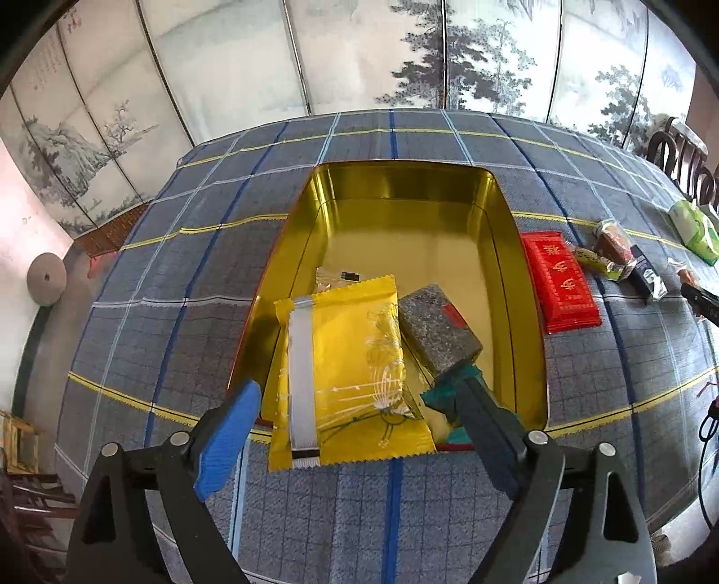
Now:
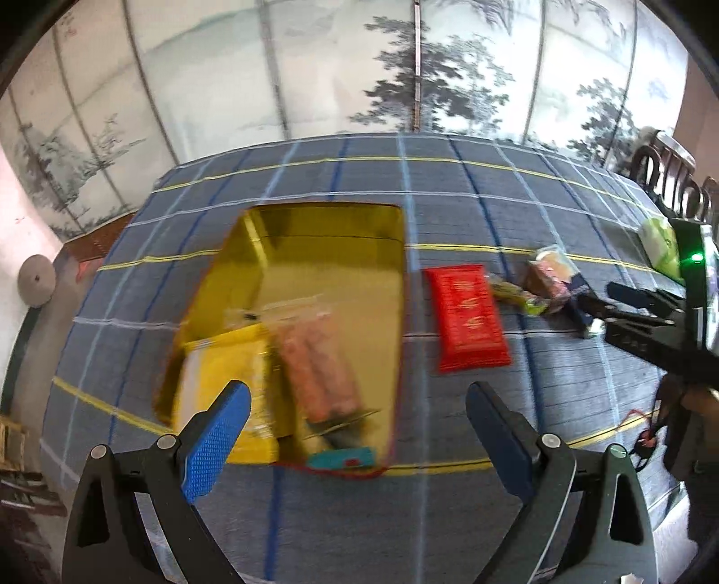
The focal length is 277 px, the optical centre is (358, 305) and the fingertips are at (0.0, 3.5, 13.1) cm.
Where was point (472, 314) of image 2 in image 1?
[565, 277]
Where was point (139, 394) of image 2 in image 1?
[184, 384]
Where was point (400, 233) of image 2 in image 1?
[495, 196]
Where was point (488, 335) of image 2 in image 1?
[582, 296]
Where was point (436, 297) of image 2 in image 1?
[532, 260]
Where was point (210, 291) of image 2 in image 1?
[284, 253]
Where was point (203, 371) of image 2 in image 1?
[315, 337]
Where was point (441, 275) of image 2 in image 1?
[531, 239]
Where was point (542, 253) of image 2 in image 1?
[604, 224]
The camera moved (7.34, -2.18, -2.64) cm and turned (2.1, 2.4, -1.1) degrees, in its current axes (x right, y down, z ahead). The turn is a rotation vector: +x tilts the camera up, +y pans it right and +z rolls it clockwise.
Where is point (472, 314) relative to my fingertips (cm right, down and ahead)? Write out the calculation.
Same point in image 1: (565, 277)
Lens distortion: too large to triangulate
Depth ≈ 22.5 cm
Right of the camera ≈ 9.9 cm
Down from the camera ≈ 0.8 cm
From the fingertips = (right, down, depth) - fingertips = (9.9, 0.8, 22.5) - (0.0, 3.5, 13.1) = (9.9, -2.7, 9.4) cm
Would closing now pinch that exact spot? no
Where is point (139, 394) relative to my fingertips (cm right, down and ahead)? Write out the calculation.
Same point in image 1: (184, 384)
Lens distortion: too large to triangulate
Depth ≈ 20.9 cm
Right of the camera ≈ -22.6 cm
Down from the camera ≈ 9.2 cm
From the fingertips = (right, down, depth) - fingertips = (-22.6, 9.2, 20.9) - (0.0, 3.5, 13.1) = (-22.6, 5.7, 7.8) cm
Would closing now pinch that exact spot? no
